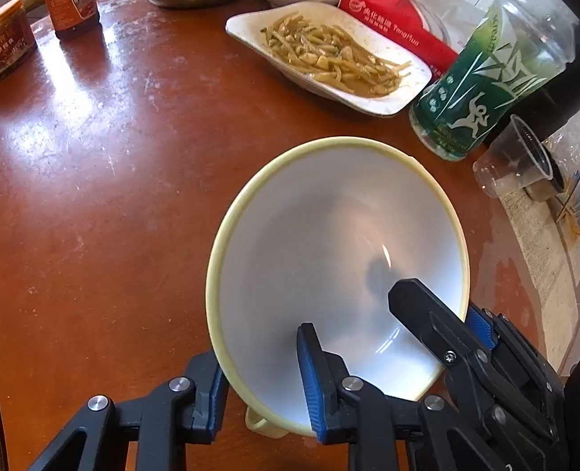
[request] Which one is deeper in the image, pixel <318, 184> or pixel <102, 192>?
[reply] pixel <102, 192>
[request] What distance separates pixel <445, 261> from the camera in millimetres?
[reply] 114
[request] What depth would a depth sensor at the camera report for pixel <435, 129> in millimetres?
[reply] 195
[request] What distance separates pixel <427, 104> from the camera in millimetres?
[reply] 192
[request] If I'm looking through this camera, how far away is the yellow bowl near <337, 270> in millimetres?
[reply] 127
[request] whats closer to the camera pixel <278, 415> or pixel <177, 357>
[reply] pixel <278, 415>
